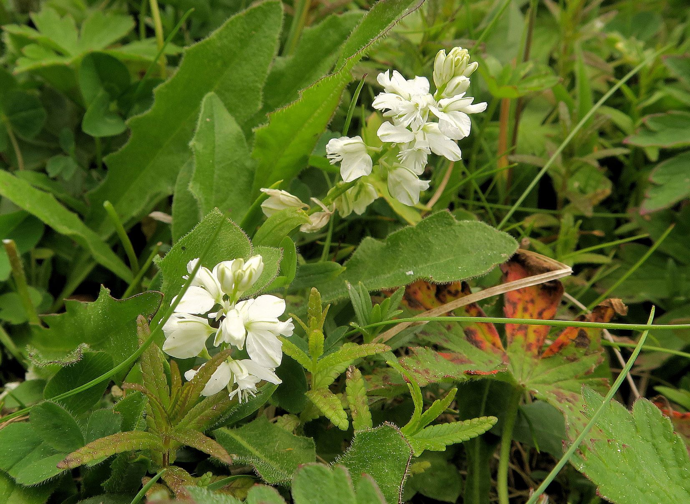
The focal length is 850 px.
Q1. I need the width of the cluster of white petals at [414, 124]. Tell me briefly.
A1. The cluster of white petals at [414, 124]: about 0.6 in.

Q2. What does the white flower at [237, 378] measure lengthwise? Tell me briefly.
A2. Around 0.4 in, longest side.

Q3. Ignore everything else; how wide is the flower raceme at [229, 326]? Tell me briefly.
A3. I'd put it at 0.6 in.

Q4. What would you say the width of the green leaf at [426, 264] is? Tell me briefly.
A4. Something like 0.3 in.

